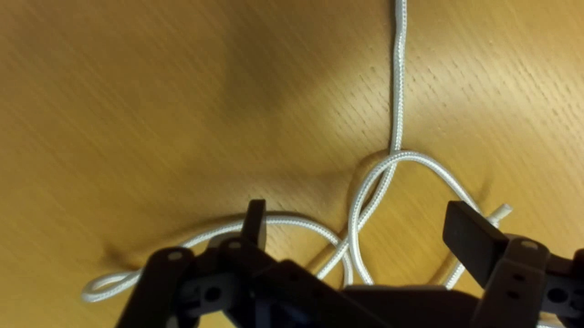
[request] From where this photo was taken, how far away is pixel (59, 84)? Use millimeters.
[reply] 199 millimeters
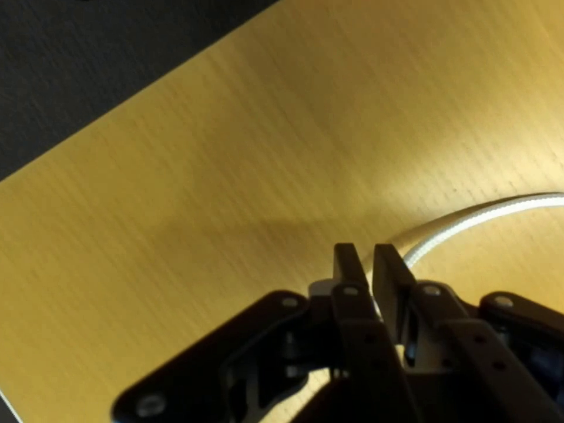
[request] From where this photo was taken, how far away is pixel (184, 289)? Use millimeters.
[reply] 225 millimeters
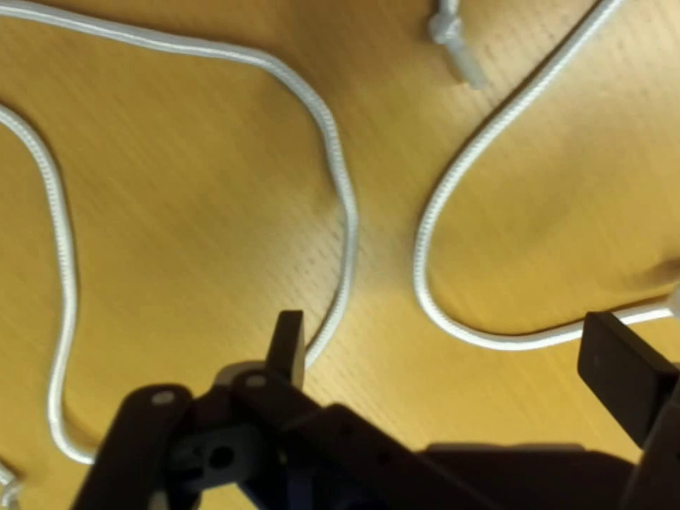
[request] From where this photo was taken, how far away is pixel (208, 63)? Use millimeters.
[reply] 200 millimeters
